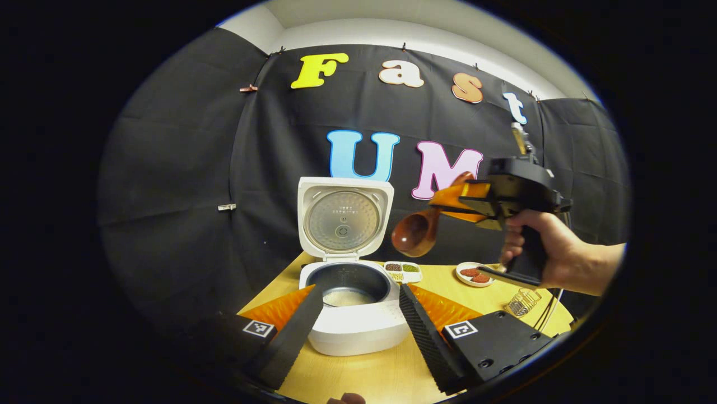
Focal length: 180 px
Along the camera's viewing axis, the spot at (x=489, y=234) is 733 mm out.
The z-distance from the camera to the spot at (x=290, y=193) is 806 mm.
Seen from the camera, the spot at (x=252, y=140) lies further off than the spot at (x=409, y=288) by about 626 mm.
